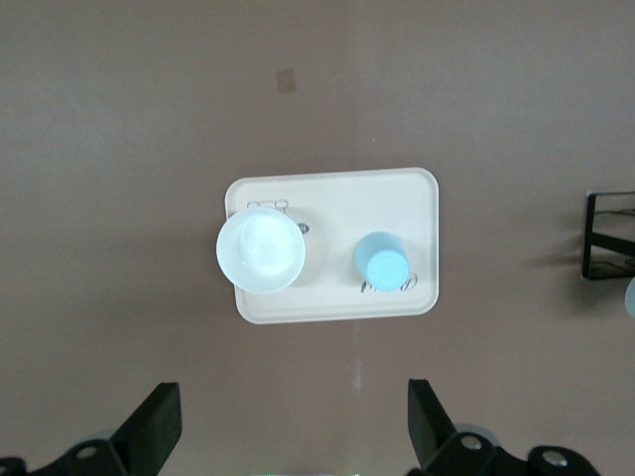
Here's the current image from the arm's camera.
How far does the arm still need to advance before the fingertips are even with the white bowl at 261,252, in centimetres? 39.6cm.
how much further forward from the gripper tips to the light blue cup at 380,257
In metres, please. 0.324m.
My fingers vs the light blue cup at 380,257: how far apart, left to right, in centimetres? Right: 8.5cm.
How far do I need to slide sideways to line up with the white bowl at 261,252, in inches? Left: 3.0in.
